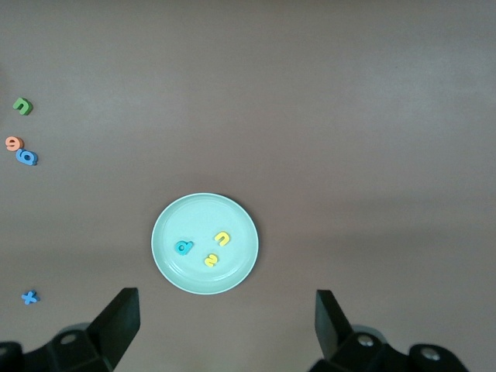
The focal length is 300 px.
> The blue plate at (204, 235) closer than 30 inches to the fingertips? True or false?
true
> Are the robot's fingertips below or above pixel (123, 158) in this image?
below
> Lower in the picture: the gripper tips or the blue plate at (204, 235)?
the gripper tips
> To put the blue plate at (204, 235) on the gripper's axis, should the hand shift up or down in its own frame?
down
